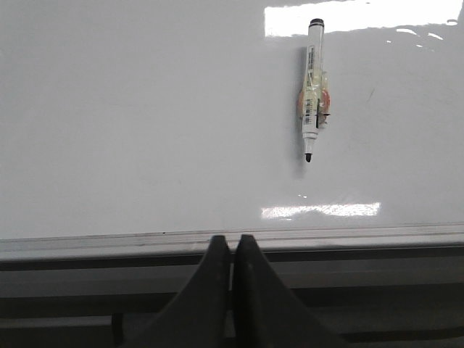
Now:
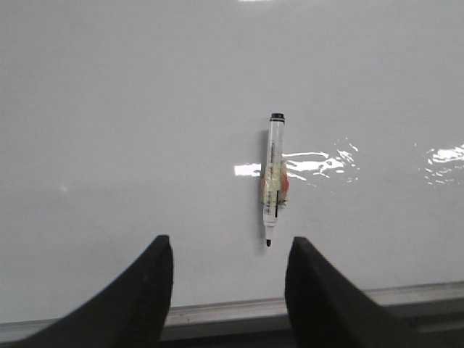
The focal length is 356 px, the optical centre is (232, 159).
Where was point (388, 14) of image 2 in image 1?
out of view
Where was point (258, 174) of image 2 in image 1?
[295, 93]
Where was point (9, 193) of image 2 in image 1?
[34, 103]
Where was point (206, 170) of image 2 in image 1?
[239, 87]
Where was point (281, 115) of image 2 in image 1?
[321, 20]
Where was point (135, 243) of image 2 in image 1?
[159, 160]
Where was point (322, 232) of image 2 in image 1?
[369, 156]
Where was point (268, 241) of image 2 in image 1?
[308, 155]
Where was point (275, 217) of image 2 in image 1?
[316, 128]
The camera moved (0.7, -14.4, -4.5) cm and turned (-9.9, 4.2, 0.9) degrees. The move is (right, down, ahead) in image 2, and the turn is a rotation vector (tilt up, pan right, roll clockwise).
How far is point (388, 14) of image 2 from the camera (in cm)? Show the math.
In image 1: out of view, so can't triangulate
Depth by eye ≈ 40.2 cm
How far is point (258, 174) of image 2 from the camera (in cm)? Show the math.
In image 1: (295, 93)
Lens distortion: small
With the camera's turn undone = (295, 93) rotated by (9.9, -4.2, -0.9) degrees = (269, 27)
Shift in y = 27 - 174 = -147 px
Pixels from centre = 27 - 159 = -132 px
Depth = (focal length · move down - pixels from centre · move ahead) / shift = (356 · (-14.4) - (-132) · (-4.5)) / (-147) = (-5126.4 - 594) / (-147) = -5720.4 / (-147) = 38.9 cm
